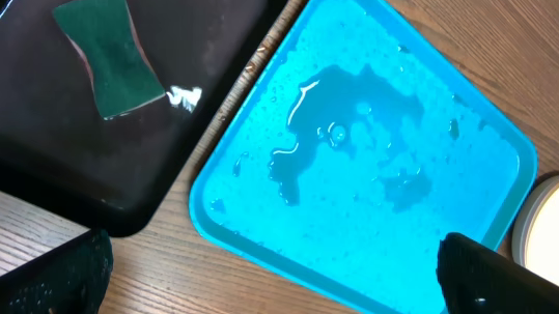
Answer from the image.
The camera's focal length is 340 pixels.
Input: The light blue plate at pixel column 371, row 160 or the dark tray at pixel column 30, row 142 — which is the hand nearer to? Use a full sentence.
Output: Between the dark tray and the light blue plate, the end-of-arm tool is nearest to the dark tray.
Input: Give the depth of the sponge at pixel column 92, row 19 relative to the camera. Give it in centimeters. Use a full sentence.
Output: In this image, the depth of the sponge is roughly 25.3cm.
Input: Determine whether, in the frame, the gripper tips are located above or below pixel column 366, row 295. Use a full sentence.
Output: In the frame, the gripper tips are above pixel column 366, row 295.
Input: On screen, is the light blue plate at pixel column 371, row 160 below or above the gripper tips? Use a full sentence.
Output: In the picture, the light blue plate at pixel column 371, row 160 is above the gripper tips.
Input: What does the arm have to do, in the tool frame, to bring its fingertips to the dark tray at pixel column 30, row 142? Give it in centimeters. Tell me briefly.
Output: It's 20.2cm left, 6.0cm down and 17.2cm forward in the gripper's frame.
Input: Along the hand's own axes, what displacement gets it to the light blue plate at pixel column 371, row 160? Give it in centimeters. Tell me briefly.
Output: It's 11.2cm right, 13.2cm down and 26.3cm forward.
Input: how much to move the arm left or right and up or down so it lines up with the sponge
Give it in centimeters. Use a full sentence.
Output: The alignment correction needed for the sponge in the gripper frame is 13.7cm left and 3.5cm up.
